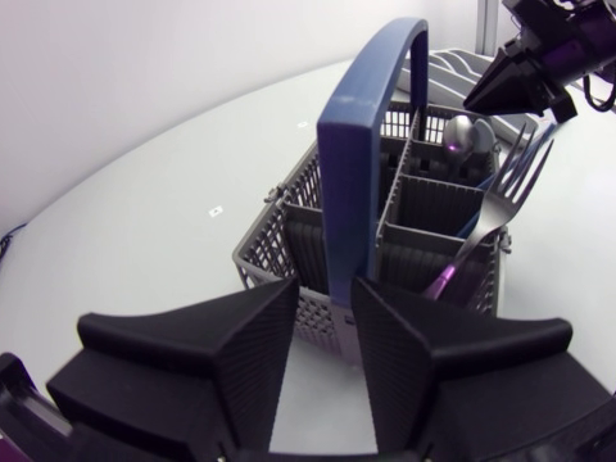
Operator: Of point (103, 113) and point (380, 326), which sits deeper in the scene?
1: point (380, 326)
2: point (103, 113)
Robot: 2
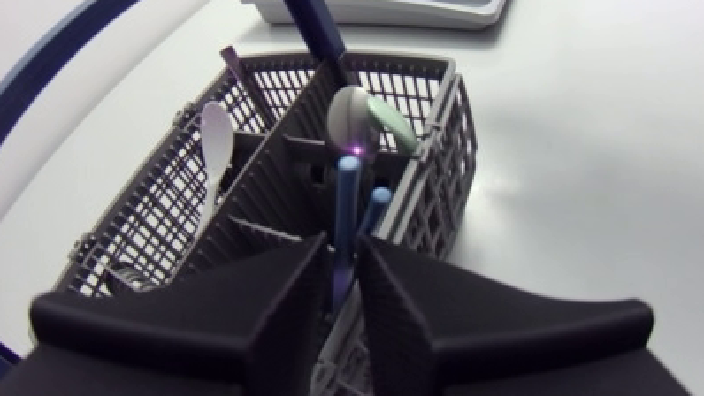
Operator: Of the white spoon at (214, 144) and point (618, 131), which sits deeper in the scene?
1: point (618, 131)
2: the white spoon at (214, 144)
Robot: 1
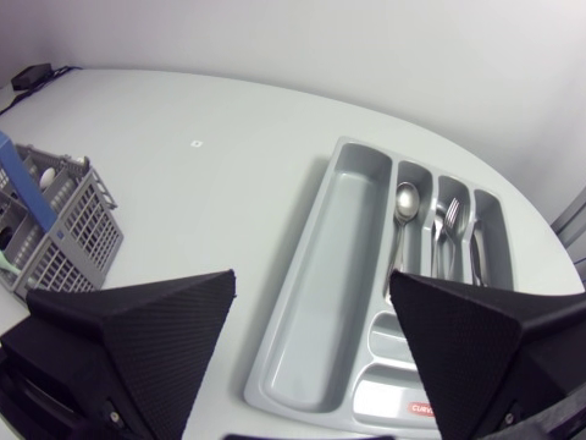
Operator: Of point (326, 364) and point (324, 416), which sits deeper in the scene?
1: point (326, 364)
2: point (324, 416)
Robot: 1
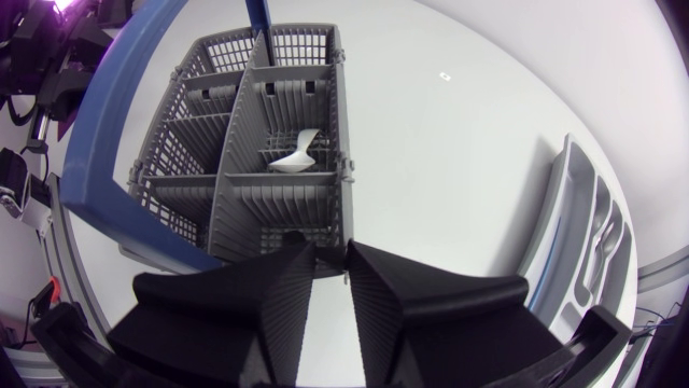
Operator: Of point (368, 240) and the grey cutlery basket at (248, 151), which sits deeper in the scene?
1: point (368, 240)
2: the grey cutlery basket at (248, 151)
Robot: 1
